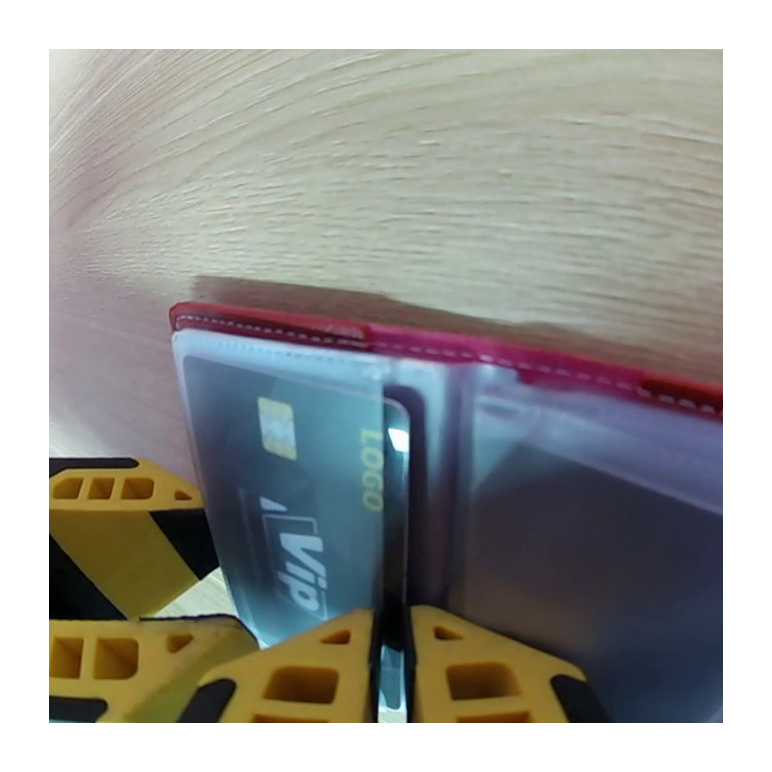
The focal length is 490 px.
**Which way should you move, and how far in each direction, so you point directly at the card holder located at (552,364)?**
right by 20 millimeters / up by 58 millimeters

